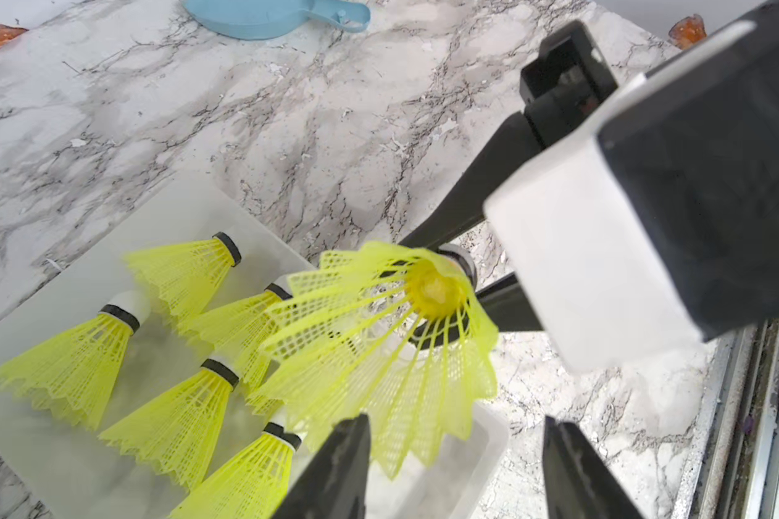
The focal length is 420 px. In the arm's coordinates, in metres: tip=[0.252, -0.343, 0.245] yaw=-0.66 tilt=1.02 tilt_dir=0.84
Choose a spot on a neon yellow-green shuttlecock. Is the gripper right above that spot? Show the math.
Neon yellow-green shuttlecock: at (230, 506)
Where the gripper would land: (410, 460)
Offset right in the picture ~ -0.100 m
Offset up in the picture ~ -0.022 m
Picture right, in the arm's axes = (cos(yaw), sin(yaw)) = (cos(-0.66), sin(-0.66)) = (0.790, -0.613)
Picture up, in the arm's axes = (-sin(yaw), cos(yaw)) = (0.613, 0.790)
Move = offset right * picture right + offset up * picture up = -0.100 * (0.790, -0.613) + (-0.022) * (0.613, 0.790) = (-0.092, 0.044) m
Goal = tip + move = (0.252, -0.343) + (-0.092, 0.044) = (0.160, -0.299) m
Distance to move = sqrt((-0.092)**2 + 0.044**2) = 0.102 m
Lined up (within 0.02 m)? 0.102 >= 0.02, so no
